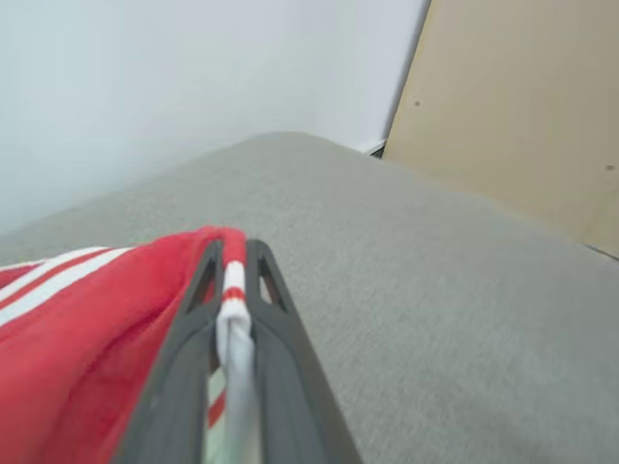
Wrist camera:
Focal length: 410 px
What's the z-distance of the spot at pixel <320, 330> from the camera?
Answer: 30.2cm
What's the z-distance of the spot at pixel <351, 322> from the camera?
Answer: 31.6cm
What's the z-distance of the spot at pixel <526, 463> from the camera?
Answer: 25.8cm
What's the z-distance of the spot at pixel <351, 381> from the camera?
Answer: 27.4cm
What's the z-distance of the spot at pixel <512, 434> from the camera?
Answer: 27.2cm
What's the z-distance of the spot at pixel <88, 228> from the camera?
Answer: 33.3cm
